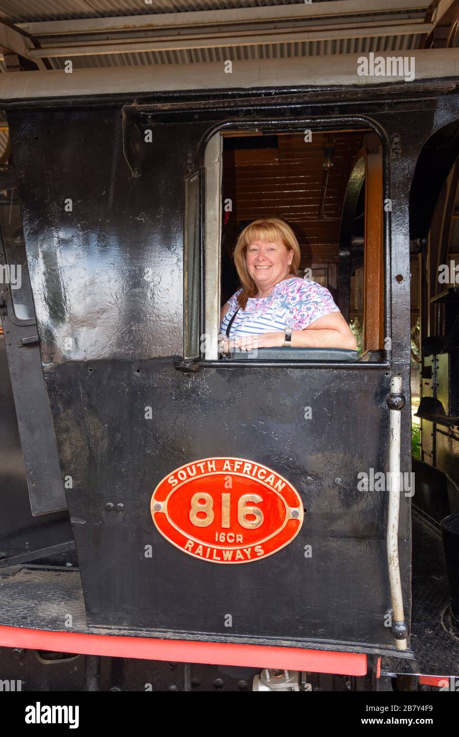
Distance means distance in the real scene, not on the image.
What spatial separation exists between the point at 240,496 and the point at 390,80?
56.3 inches

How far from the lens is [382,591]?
180 cm

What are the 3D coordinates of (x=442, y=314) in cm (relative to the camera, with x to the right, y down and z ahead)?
(189, -47, 464)

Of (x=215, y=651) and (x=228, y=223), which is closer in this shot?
(x=215, y=651)

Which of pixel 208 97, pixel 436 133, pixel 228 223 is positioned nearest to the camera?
pixel 208 97

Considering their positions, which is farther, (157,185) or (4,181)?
(4,181)

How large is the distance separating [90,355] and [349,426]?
951 mm

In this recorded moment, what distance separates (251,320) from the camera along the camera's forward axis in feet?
6.72

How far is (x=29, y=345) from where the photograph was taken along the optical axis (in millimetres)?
2239

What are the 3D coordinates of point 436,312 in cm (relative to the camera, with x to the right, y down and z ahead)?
(188, -50, 474)

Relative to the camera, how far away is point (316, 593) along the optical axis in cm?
182

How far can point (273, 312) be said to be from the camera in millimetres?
2037

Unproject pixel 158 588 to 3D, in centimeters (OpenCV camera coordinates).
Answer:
(-26, 80, 191)

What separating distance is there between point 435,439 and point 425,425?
31 centimetres

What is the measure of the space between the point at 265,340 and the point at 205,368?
0.24m

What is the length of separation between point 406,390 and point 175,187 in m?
1.05

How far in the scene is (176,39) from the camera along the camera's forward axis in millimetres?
2847

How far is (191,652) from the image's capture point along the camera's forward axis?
74.8 inches

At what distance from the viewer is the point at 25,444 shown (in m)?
2.25

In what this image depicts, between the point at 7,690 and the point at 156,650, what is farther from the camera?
the point at 7,690

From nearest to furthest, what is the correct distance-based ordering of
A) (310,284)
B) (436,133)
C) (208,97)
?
1. (208,97)
2. (310,284)
3. (436,133)

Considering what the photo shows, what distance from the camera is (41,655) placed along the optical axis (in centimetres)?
236

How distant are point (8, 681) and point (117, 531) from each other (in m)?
1.10
